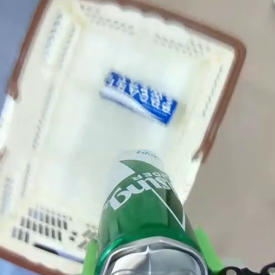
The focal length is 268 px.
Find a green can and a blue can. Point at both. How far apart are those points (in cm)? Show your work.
Green can: pixel (148, 229), depth ≈ 11.0 cm
Blue can: pixel (141, 97), depth ≈ 43.6 cm
Gap in the image plane ≈ 15.3 cm
Depth gap = 43.6 - 11.0 = 32.6 cm
Distance = sqrt(gap in the image plane^2 + depth gap^2) = sqrt(15.3^2 + 32.6^2) = 36.0 cm
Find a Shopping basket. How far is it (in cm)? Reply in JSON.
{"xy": [20, 80], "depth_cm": 29.0}
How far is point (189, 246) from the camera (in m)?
0.11
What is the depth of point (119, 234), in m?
0.11
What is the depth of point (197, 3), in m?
0.43
